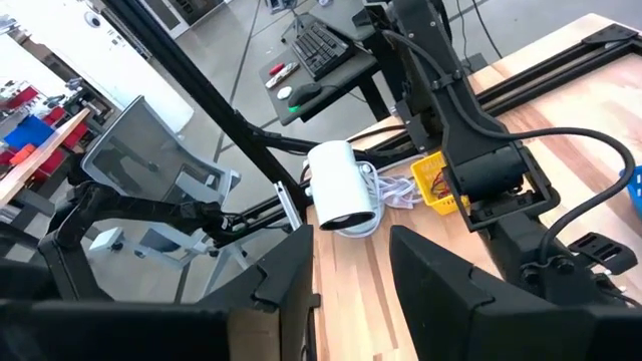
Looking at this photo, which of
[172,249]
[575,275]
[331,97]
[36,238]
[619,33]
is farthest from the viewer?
[36,238]

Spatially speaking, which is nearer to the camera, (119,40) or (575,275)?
(575,275)

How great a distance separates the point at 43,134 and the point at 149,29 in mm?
3984

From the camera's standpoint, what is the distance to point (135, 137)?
149.6 centimetres

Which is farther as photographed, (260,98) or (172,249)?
(260,98)

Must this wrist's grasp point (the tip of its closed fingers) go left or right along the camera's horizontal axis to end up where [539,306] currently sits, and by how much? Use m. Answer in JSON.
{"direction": "right", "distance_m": 0.028}

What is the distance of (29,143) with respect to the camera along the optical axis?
3400mm

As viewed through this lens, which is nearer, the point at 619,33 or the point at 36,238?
the point at 619,33

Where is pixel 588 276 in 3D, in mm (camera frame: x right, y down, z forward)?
(215, 76, 259)

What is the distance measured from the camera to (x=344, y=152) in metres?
0.621

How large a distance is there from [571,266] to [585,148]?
1.277 feet

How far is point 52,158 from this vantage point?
340.6 cm

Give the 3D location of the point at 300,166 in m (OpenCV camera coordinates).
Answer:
(-0.051, -0.038, 0.813)

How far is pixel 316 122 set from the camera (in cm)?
269.4

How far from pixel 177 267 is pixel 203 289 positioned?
482mm

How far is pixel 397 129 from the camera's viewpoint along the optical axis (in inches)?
31.86

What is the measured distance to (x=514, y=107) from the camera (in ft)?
2.198

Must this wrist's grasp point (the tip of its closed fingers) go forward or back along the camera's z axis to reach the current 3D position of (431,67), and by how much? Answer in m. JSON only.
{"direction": "forward", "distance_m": 0.230}

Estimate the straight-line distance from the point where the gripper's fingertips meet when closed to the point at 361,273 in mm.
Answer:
524

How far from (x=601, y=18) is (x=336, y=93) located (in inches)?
25.28

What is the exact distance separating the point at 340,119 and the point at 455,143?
88.03 inches

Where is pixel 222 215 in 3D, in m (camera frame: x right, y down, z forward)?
(-0.261, 0.087, 0.862)

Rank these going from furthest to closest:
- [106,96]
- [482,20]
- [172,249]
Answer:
[106,96]
[482,20]
[172,249]

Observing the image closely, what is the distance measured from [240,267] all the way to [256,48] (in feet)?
11.755

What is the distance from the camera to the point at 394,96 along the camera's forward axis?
109.4cm

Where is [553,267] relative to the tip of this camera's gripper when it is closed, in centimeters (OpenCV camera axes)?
(17.6, 5.0, 15.1)

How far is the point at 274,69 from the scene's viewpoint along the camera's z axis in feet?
4.460
